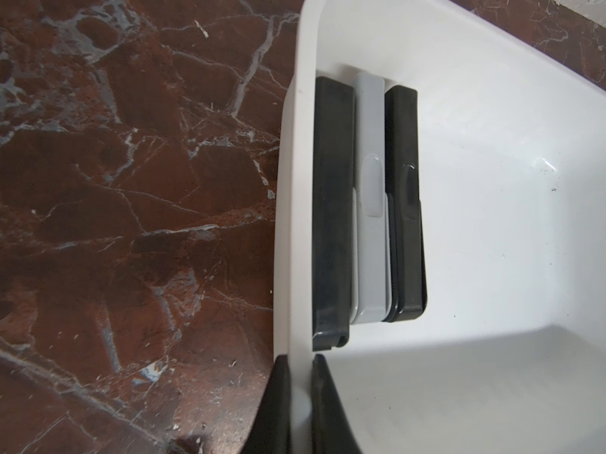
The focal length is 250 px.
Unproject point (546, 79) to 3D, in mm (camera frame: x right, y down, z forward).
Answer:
(162, -92, 170)

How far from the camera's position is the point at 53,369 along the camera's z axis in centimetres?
12.8

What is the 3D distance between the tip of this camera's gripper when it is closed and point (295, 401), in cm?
1.7

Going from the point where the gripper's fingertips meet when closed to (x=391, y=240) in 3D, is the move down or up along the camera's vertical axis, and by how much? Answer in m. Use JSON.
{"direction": "up", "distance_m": 0.043}

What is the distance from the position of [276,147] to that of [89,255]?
126 mm

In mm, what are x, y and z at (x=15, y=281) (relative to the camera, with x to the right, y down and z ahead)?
(-144, 26, 126)

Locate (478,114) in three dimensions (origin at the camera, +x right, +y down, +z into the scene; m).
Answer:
(0.136, -0.082, 0.198)

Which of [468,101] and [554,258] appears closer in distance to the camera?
[468,101]

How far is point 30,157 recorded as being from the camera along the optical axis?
13.2 cm

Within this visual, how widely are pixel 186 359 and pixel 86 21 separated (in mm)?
193

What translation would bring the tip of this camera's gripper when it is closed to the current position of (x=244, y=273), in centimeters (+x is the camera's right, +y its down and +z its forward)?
(-3.7, -2.2, 7.0)

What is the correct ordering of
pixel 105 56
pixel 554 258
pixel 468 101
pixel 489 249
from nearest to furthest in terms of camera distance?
pixel 105 56 < pixel 468 101 < pixel 489 249 < pixel 554 258

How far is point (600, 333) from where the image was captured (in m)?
0.241

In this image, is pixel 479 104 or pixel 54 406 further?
pixel 479 104

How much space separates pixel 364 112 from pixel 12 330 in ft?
0.690

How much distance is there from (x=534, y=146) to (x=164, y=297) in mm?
325

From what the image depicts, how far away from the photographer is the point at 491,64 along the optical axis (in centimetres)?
15.9

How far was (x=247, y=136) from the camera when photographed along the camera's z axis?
0.173 metres

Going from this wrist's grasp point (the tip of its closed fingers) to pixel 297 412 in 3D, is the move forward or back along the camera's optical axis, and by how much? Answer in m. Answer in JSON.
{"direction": "back", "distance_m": 0.018}

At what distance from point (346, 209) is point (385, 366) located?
4.39 inches

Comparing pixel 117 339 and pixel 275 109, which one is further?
pixel 275 109

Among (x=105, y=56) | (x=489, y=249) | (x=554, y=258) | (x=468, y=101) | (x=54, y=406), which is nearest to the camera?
(x=54, y=406)

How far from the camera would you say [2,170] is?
0.417ft

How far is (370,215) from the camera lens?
144 millimetres

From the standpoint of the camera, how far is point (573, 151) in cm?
23.9

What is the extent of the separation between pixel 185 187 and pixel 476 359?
24.3cm

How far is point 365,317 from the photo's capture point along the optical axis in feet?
0.460
